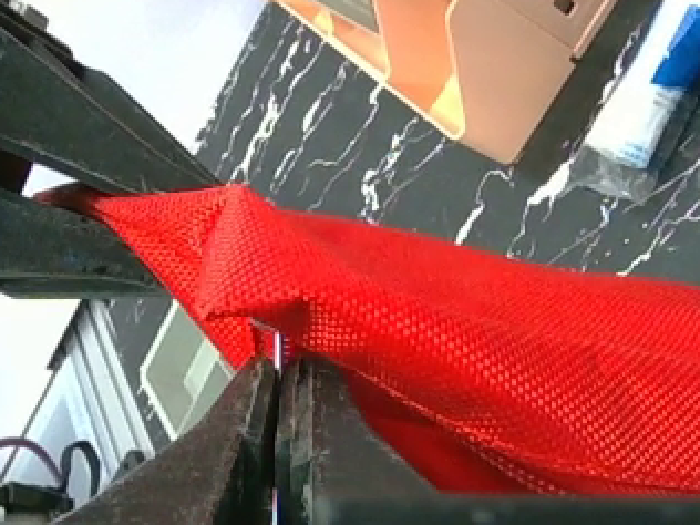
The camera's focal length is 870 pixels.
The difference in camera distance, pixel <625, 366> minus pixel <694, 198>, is -0.228 m.
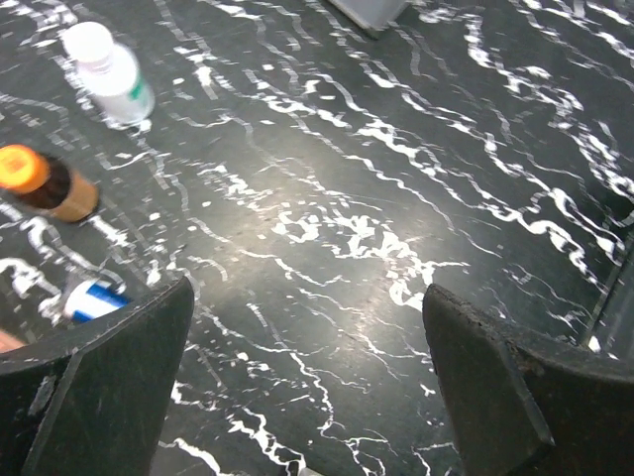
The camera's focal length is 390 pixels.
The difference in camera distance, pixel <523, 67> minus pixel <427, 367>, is 0.062 m.
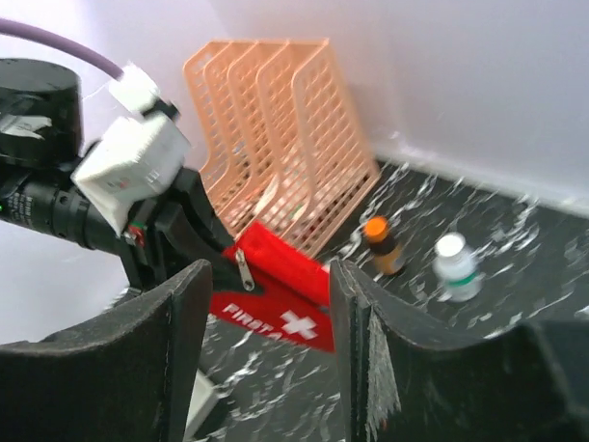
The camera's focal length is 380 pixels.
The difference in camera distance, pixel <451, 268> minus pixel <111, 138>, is 0.248 m.
